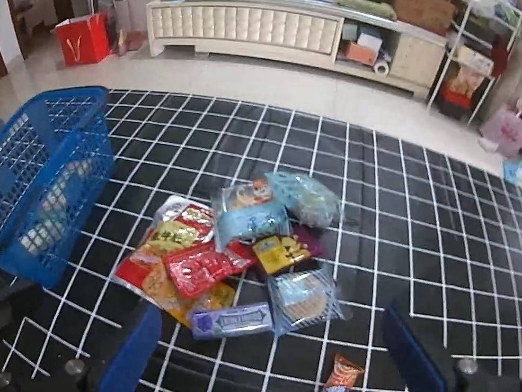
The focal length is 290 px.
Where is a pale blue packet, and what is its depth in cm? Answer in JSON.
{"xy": [243, 318], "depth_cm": 27.1}
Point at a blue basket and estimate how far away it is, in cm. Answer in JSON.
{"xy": [41, 175], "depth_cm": 21.0}
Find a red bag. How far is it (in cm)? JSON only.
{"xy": [83, 38], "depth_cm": 134.3}
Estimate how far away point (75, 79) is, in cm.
141.8
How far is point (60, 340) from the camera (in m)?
0.25
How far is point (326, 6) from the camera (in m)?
1.14
